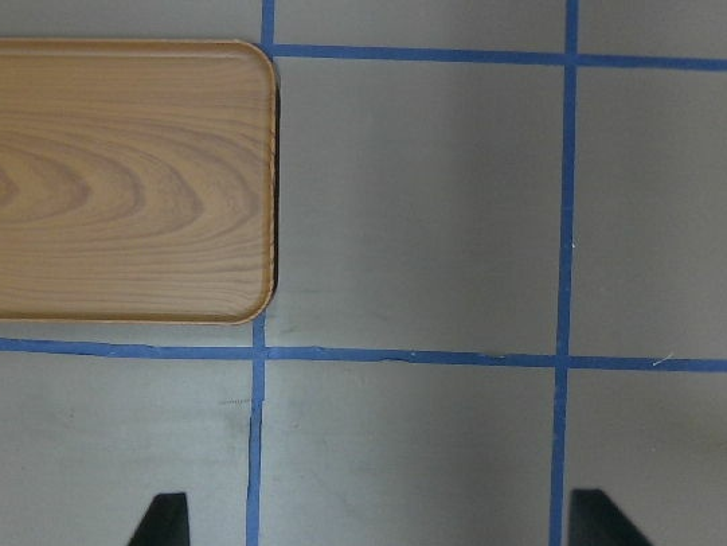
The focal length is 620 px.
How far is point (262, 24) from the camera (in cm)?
49.8
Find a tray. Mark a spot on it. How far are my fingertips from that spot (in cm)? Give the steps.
Where the fingertips would meet: pixel (374, 505), depth ≈ 16.0 cm
Tray: pixel (82, 179), depth ≈ 49.7 cm
Ahead = object depth − fingertip depth = 49.7 − 16.0 = 33.7 cm
Right of the fingertips ≈ -20.8 cm
Down from the fingertips ≈ -13.8 cm
Total distance = √(ahead² + right² + down²) = √(33.7² + (-20.8)² + (-13.8)²) = 41.9 cm
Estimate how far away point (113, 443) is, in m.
0.50
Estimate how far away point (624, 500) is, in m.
0.50
